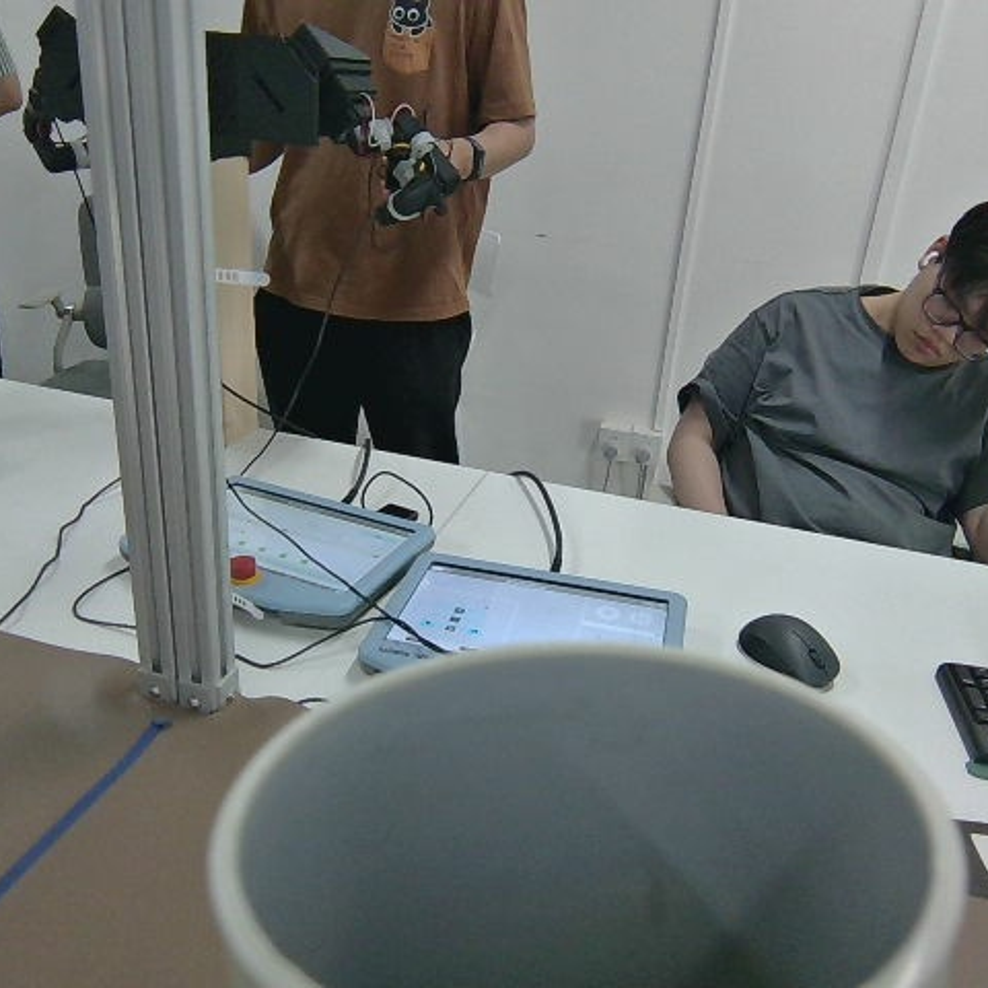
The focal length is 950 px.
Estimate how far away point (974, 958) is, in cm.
53.7
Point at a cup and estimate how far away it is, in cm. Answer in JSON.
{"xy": [538, 814], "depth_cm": 15.5}
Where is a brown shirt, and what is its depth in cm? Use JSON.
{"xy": [460, 71], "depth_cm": 153.6}
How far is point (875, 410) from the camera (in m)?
1.45
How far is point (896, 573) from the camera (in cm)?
115.8
